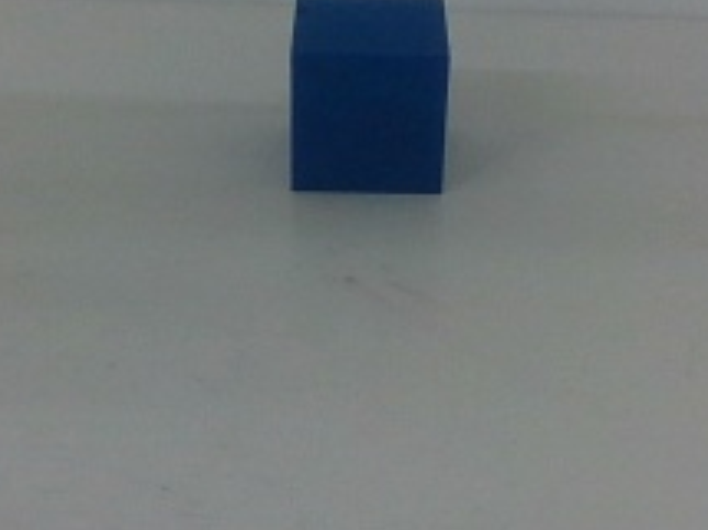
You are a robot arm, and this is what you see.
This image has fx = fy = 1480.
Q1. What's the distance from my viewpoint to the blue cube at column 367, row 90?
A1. 18.6 in

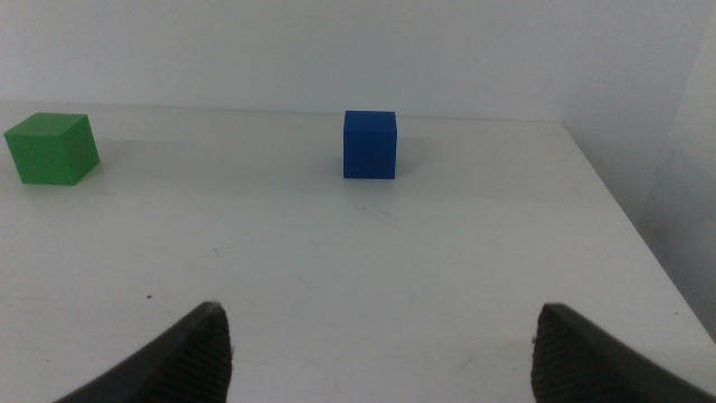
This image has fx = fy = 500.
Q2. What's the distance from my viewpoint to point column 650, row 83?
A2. 23.7 in

